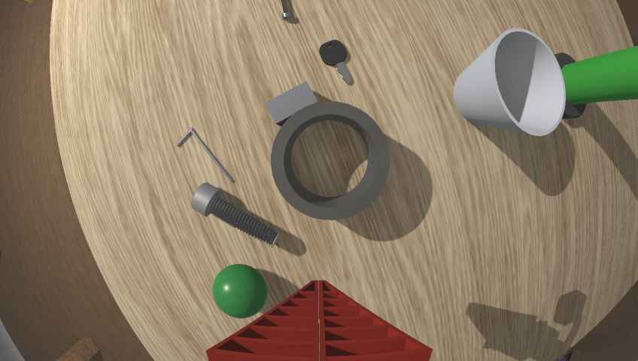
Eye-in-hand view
[INFO] the roll of tape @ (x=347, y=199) offset from gripper (L/R) (inches; positive means right): 1.0
[INFO] the block position wrt fingertips (inches; count right and up and forward as positive): [-0.9, 4.3, 4.5]
[INFO] sideways move to the hex key @ (x=206, y=150) (inches; use signs: + is right): -4.6
[INFO] finger alignment to the cup (inches; use signs: + is right and up): [8.1, 5.7]
